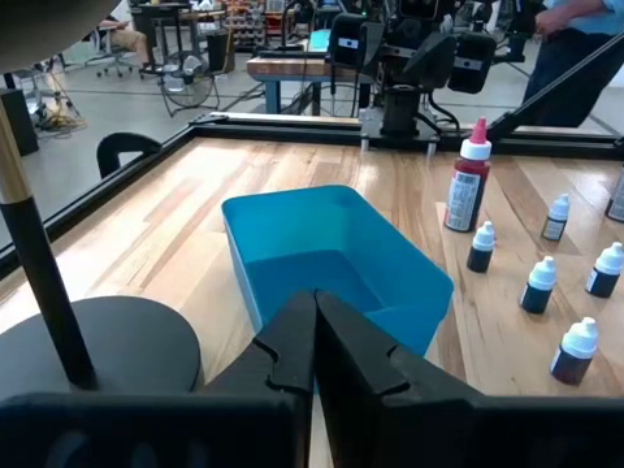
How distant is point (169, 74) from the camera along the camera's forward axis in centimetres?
428.4

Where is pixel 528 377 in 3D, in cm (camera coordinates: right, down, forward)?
(15.1, 10.1, 30.4)

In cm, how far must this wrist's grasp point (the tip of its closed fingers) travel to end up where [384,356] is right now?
4.1

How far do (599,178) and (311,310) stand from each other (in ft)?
2.25

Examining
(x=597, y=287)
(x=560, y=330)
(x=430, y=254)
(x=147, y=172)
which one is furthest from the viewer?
(x=147, y=172)

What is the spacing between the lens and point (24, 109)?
3.21 m

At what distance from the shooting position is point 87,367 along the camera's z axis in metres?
0.25

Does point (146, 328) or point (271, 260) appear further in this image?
point (271, 260)

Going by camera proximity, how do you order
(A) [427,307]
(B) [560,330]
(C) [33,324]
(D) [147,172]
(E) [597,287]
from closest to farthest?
(A) [427,307] → (C) [33,324] → (B) [560,330] → (E) [597,287] → (D) [147,172]

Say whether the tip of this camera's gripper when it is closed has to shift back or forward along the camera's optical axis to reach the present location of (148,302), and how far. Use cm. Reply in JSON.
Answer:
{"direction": "forward", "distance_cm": 21.4}

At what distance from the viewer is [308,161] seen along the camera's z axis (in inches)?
27.08

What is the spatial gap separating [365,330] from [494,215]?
1.603ft

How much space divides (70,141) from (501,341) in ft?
13.24

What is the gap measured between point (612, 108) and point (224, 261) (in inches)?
145.57

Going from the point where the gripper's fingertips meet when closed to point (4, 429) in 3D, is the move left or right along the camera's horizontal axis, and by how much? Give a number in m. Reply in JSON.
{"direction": "left", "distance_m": 0.027}

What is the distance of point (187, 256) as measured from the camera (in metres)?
0.43

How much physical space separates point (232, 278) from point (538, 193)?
0.43 meters

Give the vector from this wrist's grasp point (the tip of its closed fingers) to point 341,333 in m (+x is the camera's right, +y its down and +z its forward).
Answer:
(0.004, -0.001, -0.030)

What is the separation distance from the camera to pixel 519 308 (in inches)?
14.54

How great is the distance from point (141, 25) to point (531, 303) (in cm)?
510.1

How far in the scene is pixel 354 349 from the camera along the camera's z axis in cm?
7.4

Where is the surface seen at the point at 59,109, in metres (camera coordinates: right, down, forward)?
(-2.296, -1.128, 3.639)

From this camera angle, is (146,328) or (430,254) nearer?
(146,328)

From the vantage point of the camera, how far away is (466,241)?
46.7 centimetres

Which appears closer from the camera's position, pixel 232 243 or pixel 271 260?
pixel 232 243

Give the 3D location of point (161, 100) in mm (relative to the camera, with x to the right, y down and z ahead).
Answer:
(-1630, -1442, 4445)

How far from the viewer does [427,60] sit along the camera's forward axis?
47.5cm
